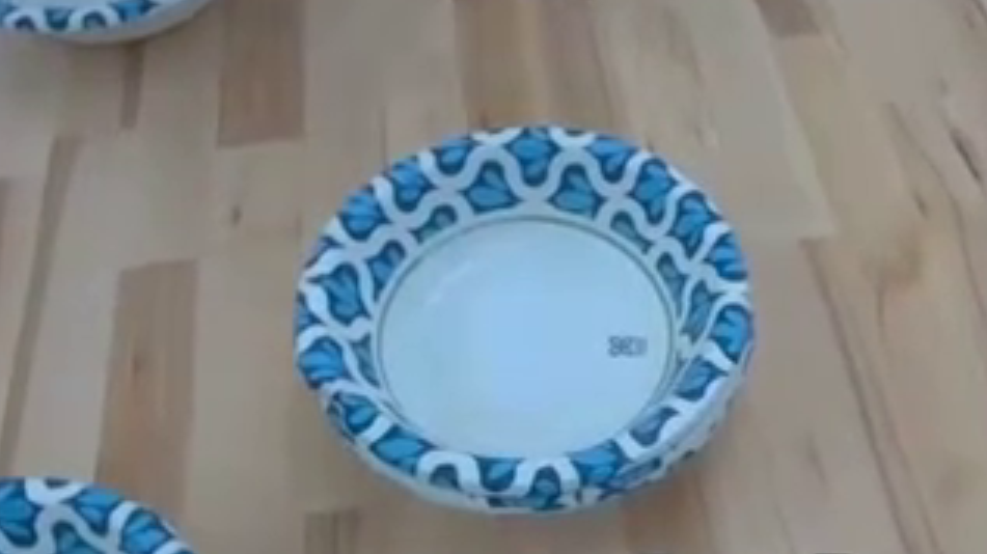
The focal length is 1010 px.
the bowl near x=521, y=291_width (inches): 7.1
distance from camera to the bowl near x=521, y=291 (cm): 46.2
